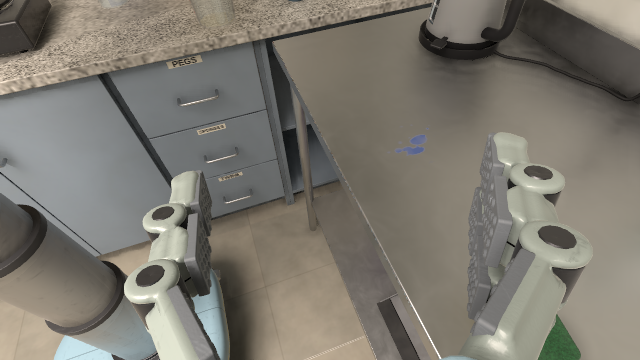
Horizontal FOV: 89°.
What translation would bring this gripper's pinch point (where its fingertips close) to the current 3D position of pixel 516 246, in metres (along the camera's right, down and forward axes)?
(0.043, 0.016, -0.061)

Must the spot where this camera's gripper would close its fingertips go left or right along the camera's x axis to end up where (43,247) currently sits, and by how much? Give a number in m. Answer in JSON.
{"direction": "left", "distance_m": 0.475}

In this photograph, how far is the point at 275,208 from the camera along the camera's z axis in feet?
5.043

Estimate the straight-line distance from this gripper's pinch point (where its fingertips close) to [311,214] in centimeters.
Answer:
120.8

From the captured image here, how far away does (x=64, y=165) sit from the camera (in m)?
0.980

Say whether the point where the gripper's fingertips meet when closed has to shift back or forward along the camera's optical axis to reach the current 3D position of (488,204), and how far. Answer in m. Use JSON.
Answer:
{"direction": "back", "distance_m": 0.040}

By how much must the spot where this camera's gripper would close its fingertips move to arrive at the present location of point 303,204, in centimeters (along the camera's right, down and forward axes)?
(-8.6, 11.5, 139.9)

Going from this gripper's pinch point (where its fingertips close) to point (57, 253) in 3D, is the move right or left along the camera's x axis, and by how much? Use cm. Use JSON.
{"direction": "left", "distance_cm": 47.3}

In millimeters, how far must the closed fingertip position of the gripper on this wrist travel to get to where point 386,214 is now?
345

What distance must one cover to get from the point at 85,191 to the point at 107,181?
0.079 m

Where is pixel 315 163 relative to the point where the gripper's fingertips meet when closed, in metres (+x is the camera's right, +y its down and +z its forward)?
(-0.030, -0.081, 1.429)

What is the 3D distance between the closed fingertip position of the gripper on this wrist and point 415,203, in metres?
0.367

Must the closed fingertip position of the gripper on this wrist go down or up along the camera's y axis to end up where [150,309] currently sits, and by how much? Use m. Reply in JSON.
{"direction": "down", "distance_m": 0.035}

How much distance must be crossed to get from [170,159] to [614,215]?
44.22 inches

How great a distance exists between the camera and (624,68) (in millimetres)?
605

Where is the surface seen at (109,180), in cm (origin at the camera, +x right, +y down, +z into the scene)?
(-69.2, 0.2, 107.4)

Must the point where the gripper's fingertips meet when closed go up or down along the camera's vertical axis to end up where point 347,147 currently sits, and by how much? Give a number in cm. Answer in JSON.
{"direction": "up", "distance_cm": 5.8}

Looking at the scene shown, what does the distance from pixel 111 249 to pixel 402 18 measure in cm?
135.6

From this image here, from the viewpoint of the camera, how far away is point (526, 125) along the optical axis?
58.0 centimetres

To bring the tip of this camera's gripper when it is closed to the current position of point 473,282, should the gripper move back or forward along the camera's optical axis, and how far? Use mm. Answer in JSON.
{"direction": "back", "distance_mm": 35}
